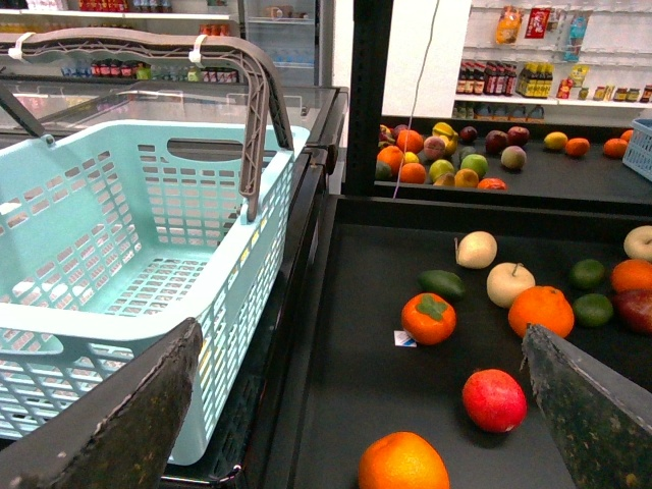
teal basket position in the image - column 132, row 223
